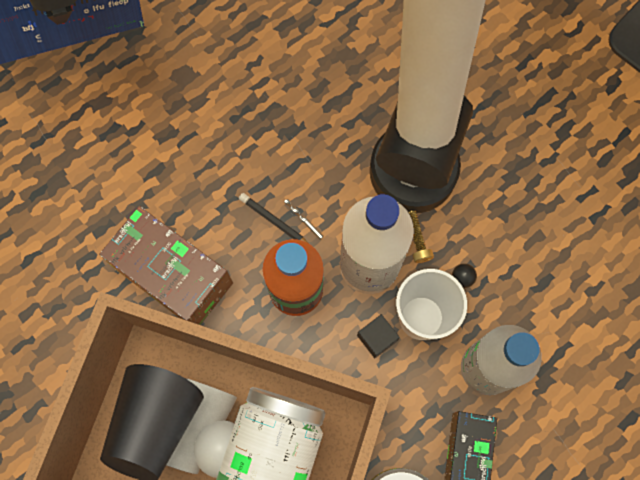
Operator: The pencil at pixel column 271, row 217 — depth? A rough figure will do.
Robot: 935 millimeters
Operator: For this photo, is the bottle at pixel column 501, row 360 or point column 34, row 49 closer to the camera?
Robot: the bottle at pixel column 501, row 360
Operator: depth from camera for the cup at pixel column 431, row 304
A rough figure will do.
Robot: 913 millimeters
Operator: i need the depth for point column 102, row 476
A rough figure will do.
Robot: 867 millimeters
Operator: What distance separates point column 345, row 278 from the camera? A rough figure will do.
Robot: 909 millimeters
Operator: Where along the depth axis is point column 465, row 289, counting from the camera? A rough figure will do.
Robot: 922 millimeters
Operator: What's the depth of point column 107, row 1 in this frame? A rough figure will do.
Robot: 881 millimeters
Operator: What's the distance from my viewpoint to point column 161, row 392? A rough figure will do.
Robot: 740 millimeters
